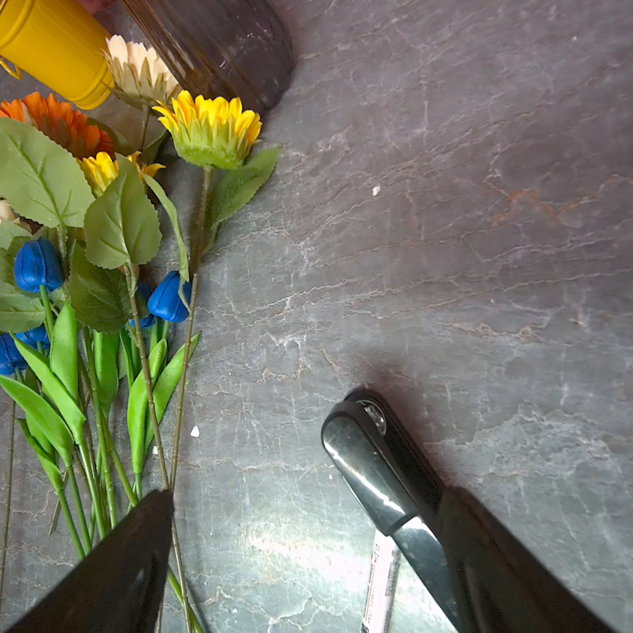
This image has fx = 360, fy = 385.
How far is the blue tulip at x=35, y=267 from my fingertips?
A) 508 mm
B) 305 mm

B) 305 mm

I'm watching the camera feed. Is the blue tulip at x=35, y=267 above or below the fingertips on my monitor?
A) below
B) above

B) above

